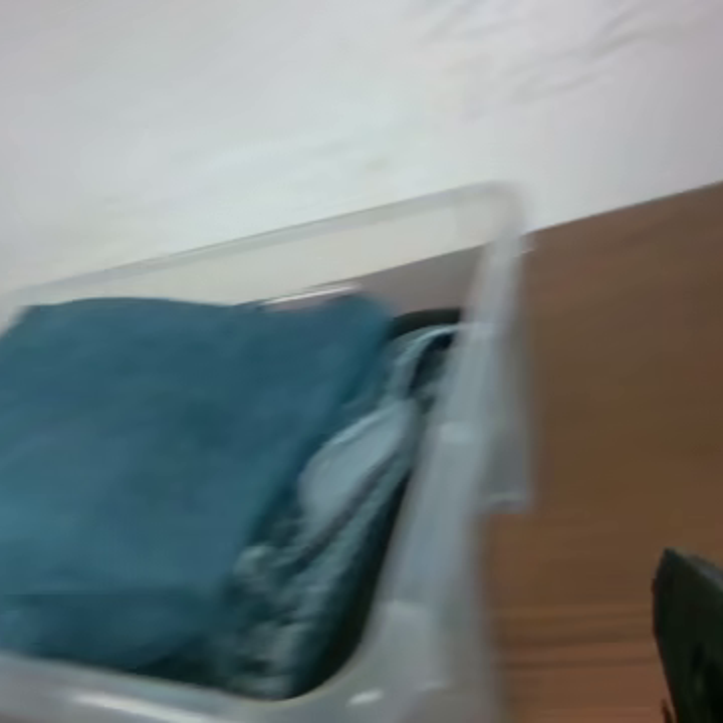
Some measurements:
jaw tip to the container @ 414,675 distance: 4.6 cm
